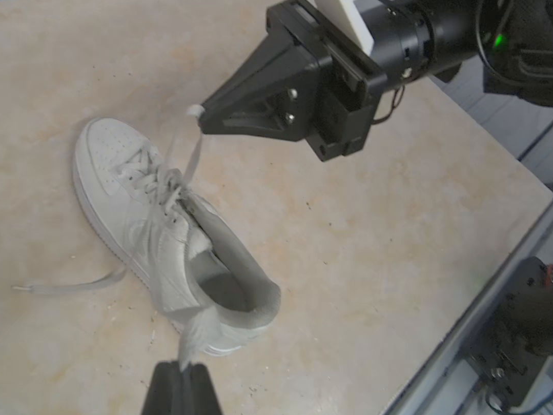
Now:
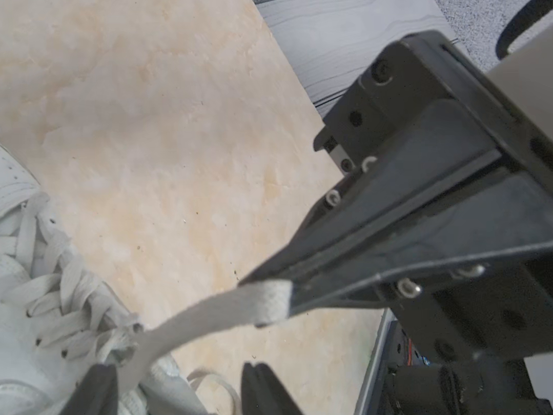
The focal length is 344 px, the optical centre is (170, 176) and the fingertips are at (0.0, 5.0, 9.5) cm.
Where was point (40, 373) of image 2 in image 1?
[150, 214]
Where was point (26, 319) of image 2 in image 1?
[145, 194]
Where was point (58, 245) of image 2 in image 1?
[156, 162]
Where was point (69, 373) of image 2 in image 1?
[161, 210]
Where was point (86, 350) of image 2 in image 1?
[167, 198]
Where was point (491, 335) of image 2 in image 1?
[335, 133]
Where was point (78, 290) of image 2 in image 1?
[165, 177]
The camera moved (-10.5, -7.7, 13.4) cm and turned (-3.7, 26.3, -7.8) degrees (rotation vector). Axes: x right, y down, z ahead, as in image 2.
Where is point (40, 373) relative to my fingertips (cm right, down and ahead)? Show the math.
Match in image 1: (150, 214)
Lens distortion: small
Without the rotation = (150, 214) rotated by (3.7, -26.3, 7.8) degrees = (-29, 180)
Disparity in y = 180 - 373 = -193 px
Pixels from centre = 180 - 176 = 4 px
Depth = (focal length · move down - pixels from centre · move ahead) / disparity = (344 · (-7.7) - 4 · 13.4) / (-193) = (-2648.8 - 53.6) / (-193) = -2702.4 / (-193) = 14.0 cm
Right of the camera ≈ -5.3 cm
Down from the camera ≈ 7.5 cm
Offset = (right, down, depth) - fingertips = (-5.3, 7.5, 14.0) - (0.0, 5.0, 9.5) = (-5.3, 2.5, 4.5) cm
Between the fingers? no
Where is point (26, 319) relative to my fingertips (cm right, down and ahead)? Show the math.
Match in image 1: (145, 194)
Lens distortion: small
Without the rotation = (145, 194) rotated by (3.7, -26.3, 7.8) degrees = (-33, 156)
Disparity in y = 156 - 319 = -163 px
Pixels from centre = 156 - 176 = -20 px
Depth = (focal length · move down - pixels from centre · move ahead) / disparity = (344 · (-7.7) - (-20) · 13.4) / (-163) = (-2648.8 - (-268)) / (-163) = -2380.8 / (-163) = 14.6 cm
Right of the camera ≈ -6.1 cm
Down from the camera ≈ 5.7 cm
Offset = (right, down, depth) - fingertips = (-6.1, 5.7, 14.6) - (0.0, 5.0, 9.5) = (-6.1, 0.7, 5.1) cm
Between the fingers? no
